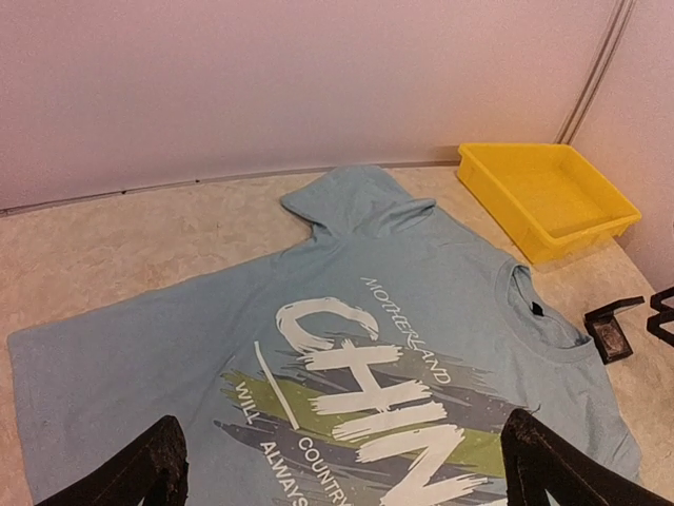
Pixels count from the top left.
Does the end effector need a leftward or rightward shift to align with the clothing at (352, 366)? right
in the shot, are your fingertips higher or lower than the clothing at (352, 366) lower
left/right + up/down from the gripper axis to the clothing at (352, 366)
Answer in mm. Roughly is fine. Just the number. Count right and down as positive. [14, 169]
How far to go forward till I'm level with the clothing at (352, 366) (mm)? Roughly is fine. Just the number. 209
